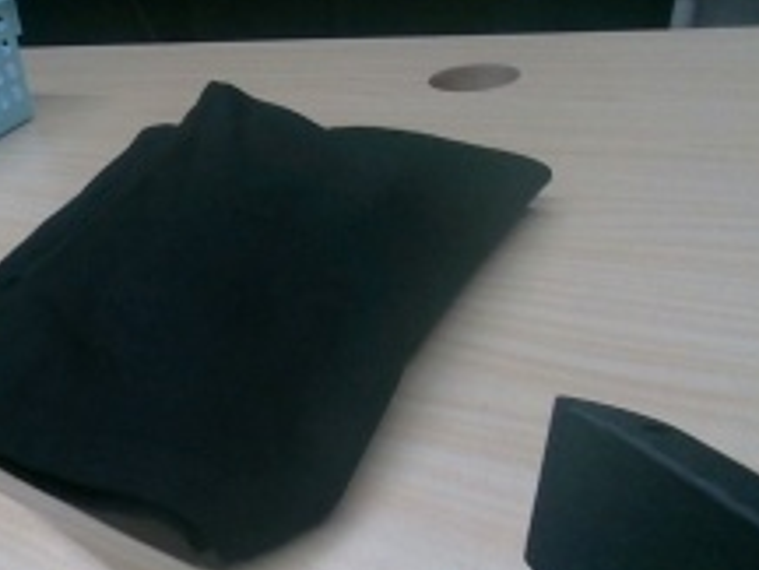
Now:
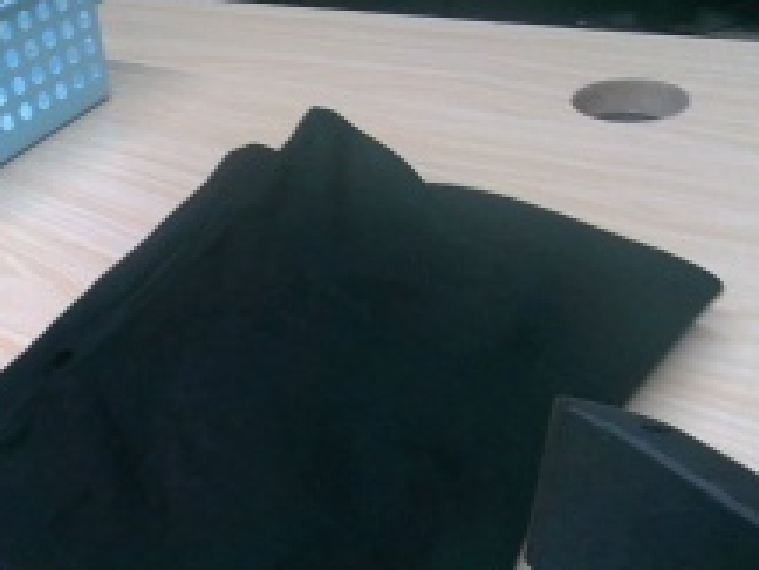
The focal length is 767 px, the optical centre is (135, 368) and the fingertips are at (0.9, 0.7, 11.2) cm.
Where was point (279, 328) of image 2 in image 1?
[198, 233]
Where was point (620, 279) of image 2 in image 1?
[469, 168]
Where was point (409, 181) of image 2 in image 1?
[297, 124]
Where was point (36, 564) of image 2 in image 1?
[3, 419]
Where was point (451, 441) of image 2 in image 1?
[345, 281]
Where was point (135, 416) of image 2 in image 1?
[81, 309]
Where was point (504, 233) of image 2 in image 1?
[375, 149]
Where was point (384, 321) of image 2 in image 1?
[285, 216]
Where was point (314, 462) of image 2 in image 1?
[236, 311]
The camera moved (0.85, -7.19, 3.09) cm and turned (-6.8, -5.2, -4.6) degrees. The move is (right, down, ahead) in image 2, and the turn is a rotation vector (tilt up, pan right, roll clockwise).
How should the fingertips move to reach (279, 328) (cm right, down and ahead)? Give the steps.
In image 1: (198, 233)
Lens distortion: small
Without the rotation = (198, 233) rotated by (6.8, 5.2, 4.6) degrees = (287, 143)
Shift in y = 143 - 328 = -185 px
Pixels from centre = 143 - 368 = -225 px
Depth = (focal length * move down - pixels from centre * move ahead) / shift = (767 * (-7.19) - (-225) * 3.09) / (-185) = (-5514.73 - (-695.25)) / (-185) = -4819.48 / (-185) = 26.1 cm
Right of the camera = (x - centre x) * depth / focal length = (279 - 135) * 26.1 / 767 = 4.9 cm
Down from the camera = (y - centre y) * depth / focal length = (328 - 368) * 26.1 / 767 = -1.4 cm
Offset = (right, down, depth) - fingertips = (4.9, -1.4, 26.1) - (0.9, 0.7, 11.2) = (4.0, -2.1, 14.9) cm
Between the fingers? no
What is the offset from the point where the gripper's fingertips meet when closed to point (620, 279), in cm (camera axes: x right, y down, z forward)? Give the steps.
In image 1: (469, 168)
Lens distortion: small
Without the rotation = (469, 168) rotated by (6.8, 5.2, 4.6) degrees = (591, 88)
Shift in y = 88 - 279 = -191 px
Pixels from centre = 88 - 368 = -280 px
Depth = (focal length * move down - pixels from centre * move ahead) / shift = (767 * (-7.19) - (-280) * 3.09) / (-191) = (-5514.73 - (-865.2)) / (-191) = -4649.53 / (-191) = 24.3 cm
Right of the camera ~ 15.5 cm
Down from the camera ~ -2.9 cm
Offset = (right, down, depth) - fingertips = (15.5, -2.9, 24.3) - (0.9, 0.7, 11.2) = (14.6, -3.6, 13.1) cm
Between the fingers? no
